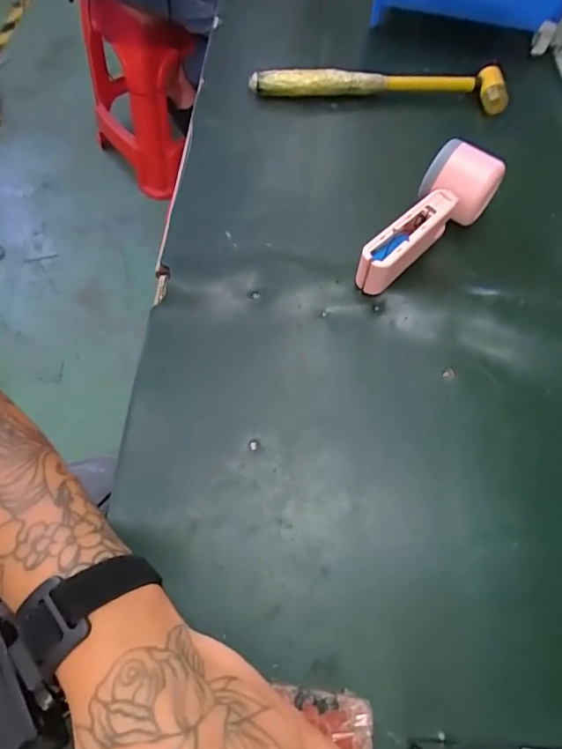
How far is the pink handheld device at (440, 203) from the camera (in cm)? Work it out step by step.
Opposite edges: (485, 151), (370, 296)
True span parallel to the image plane ≈ 15.5 cm
Apparent span = √((485 − 370)² + (296 − 151)²) = 185 px
Focal length ≈ 500 px
Depth = focal length × true span / apparent span = 500 × 15.5 / 185 = 41.9 cm
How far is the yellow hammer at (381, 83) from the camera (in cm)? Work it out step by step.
Opposite edges: (251, 90), (507, 90)
True span parallel to the image plane ≈ 27.2 cm
Apparent span = 507 − 251 = 256 px
Depth = focal length × true span / apparent span = 500 × 27.2 / 256 = 53.1 cm
